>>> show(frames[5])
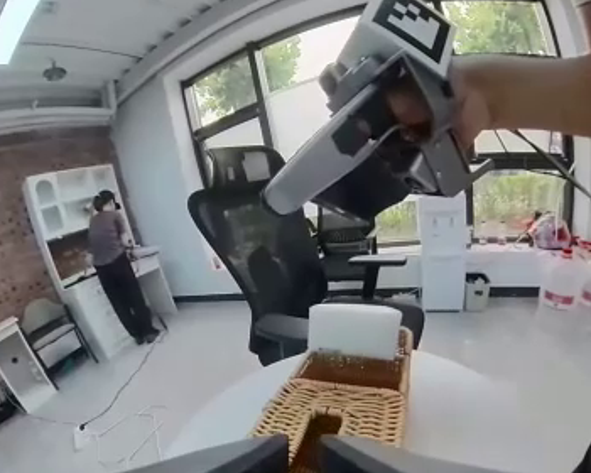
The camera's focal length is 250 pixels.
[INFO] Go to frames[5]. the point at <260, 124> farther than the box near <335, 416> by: 7.9 feet.
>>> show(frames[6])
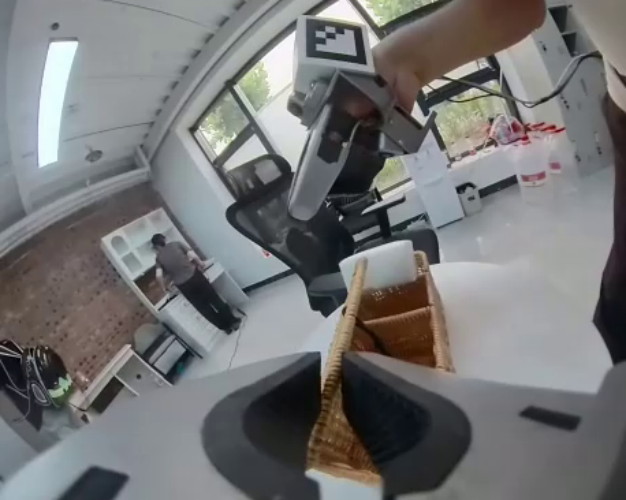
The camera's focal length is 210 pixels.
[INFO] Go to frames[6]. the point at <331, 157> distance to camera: 0.6 feet.
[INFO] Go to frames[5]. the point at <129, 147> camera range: 9.9 feet.
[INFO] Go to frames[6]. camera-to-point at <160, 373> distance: 6.2 feet.
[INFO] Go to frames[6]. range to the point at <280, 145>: 8.0 feet.
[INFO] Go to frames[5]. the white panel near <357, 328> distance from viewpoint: 0.9 feet.
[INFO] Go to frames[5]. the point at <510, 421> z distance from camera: 0.7 feet.
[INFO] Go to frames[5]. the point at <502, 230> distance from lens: 5.9 feet.
